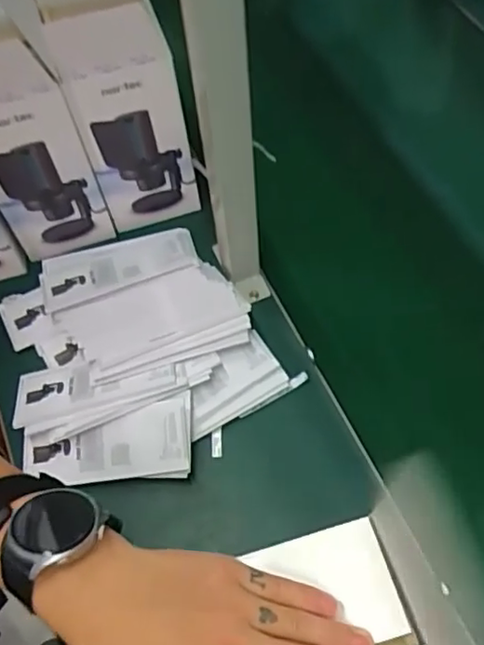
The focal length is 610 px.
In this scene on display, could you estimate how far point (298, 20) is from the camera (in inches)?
49.37

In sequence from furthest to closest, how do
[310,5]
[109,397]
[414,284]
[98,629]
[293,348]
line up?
[310,5]
[414,284]
[293,348]
[109,397]
[98,629]

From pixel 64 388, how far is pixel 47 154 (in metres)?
0.254

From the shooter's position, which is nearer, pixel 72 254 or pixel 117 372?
pixel 117 372

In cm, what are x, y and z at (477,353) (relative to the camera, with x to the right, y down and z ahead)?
(39.4, 5.3, 102.1)

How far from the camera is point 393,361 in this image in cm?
106.8

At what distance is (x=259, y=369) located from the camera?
26.73 inches

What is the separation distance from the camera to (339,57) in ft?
4.210

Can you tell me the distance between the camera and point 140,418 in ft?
2.097

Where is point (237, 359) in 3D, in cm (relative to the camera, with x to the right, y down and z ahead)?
(-0.5, 4.2, 67.5)

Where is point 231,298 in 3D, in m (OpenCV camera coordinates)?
(-0.012, -0.026, 0.698)

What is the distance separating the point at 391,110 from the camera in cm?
130.1

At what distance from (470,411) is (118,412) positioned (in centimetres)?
69.0

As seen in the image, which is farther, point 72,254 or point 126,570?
point 72,254

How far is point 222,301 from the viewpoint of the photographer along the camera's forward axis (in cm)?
69.7

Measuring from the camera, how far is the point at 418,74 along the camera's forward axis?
4.019ft

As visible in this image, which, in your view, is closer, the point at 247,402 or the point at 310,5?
the point at 247,402

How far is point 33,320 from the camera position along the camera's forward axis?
0.742 m

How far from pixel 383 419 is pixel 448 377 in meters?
0.149

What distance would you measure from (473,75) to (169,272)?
29.78 inches

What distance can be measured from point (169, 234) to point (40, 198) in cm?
16.0

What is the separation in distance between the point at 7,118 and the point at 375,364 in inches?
27.96

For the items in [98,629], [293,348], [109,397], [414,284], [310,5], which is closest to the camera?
[98,629]
